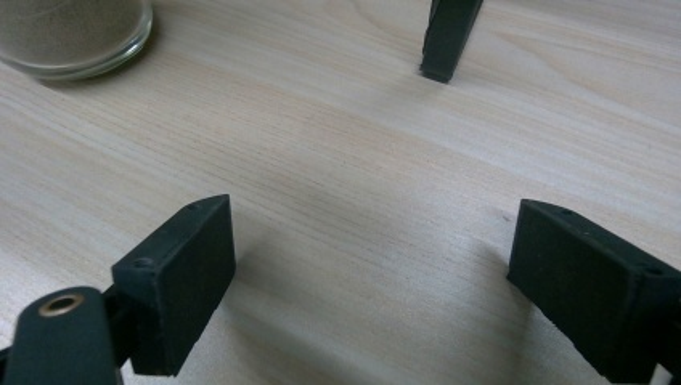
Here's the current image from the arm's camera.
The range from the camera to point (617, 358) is 0.07 metres.
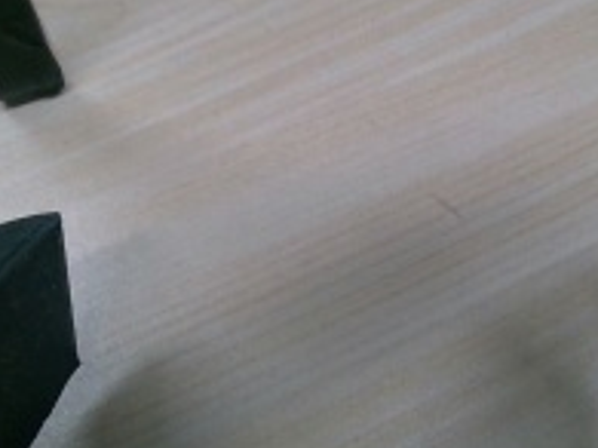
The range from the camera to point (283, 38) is 0.17 metres.
